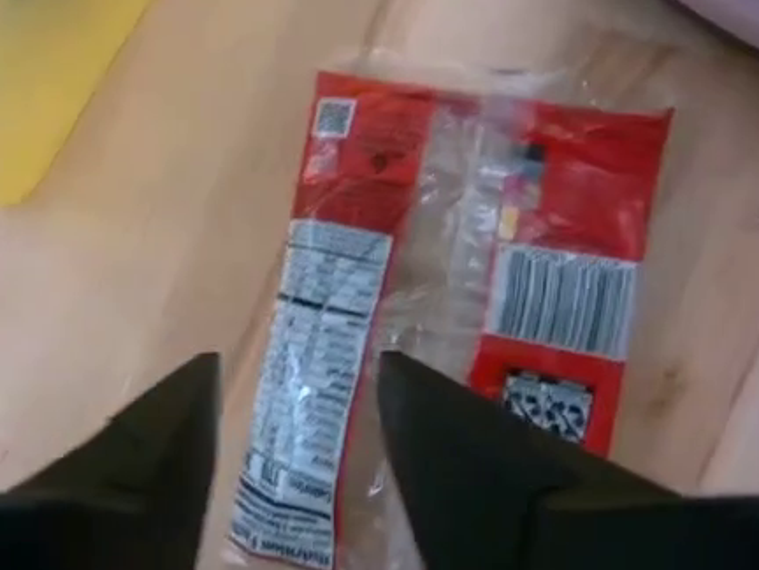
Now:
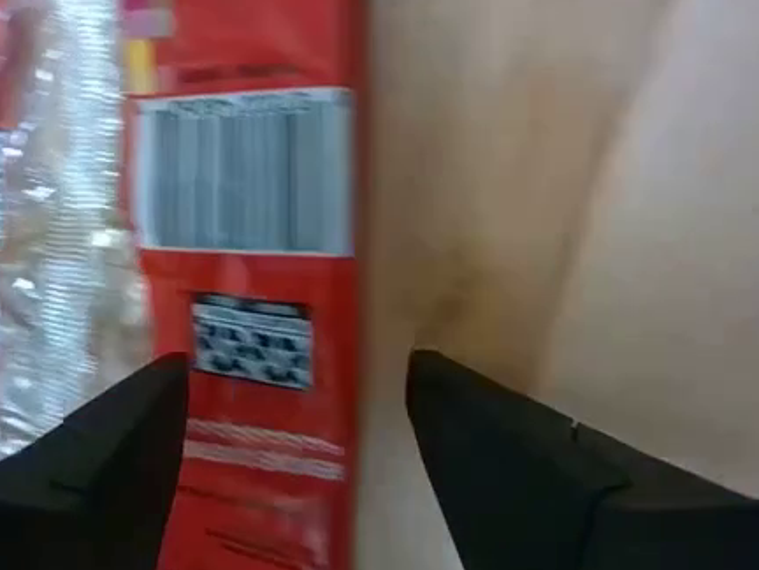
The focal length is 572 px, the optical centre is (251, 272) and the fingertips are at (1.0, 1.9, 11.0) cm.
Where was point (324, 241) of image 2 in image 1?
[611, 350]
